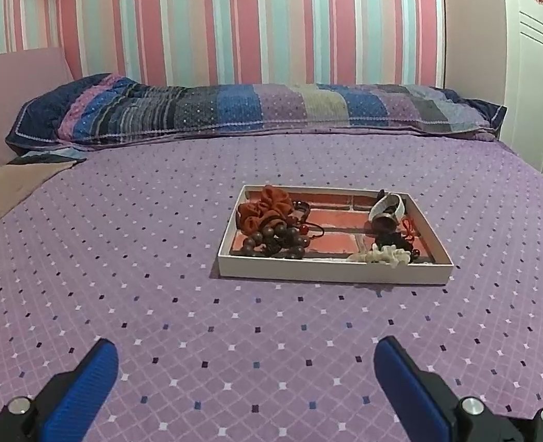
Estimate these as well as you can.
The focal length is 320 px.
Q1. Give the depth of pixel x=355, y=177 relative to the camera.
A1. 74.2 cm.

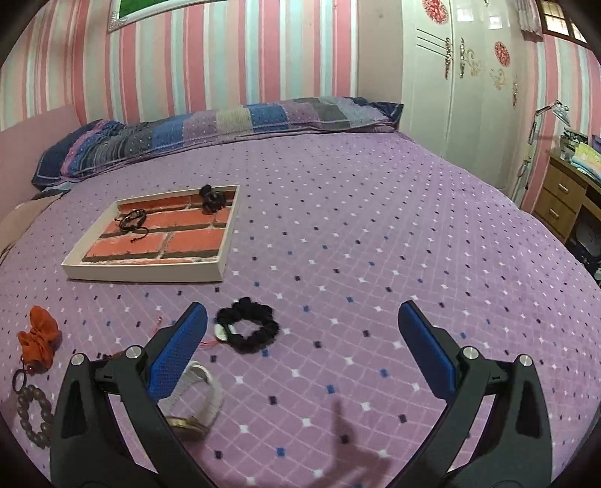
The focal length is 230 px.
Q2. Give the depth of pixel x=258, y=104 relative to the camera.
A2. 122.4 cm.

